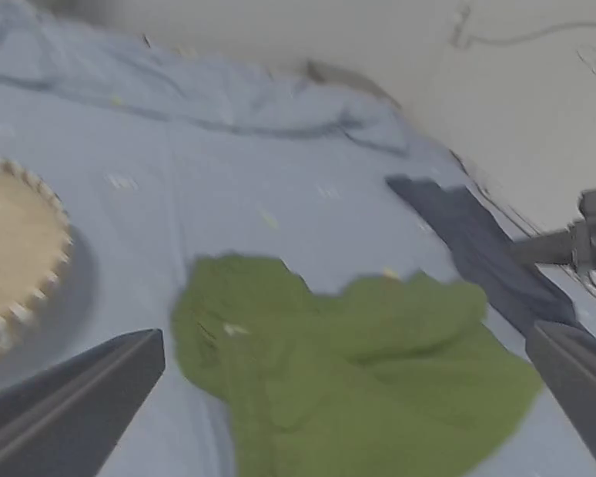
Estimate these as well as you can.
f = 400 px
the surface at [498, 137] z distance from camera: 47.1in
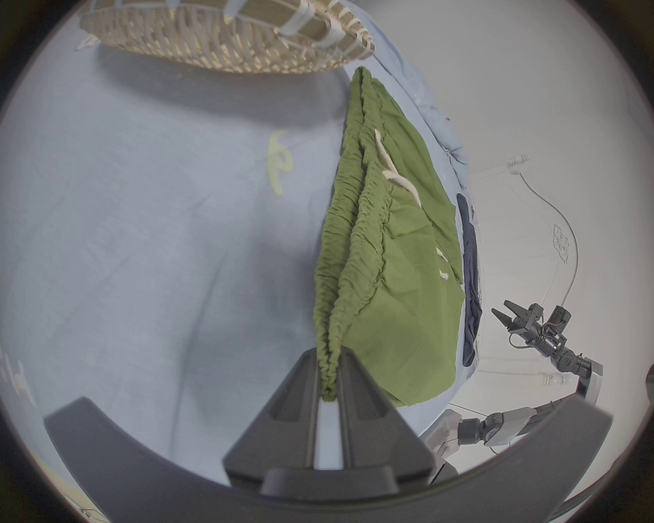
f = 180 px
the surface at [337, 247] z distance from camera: 4.3in
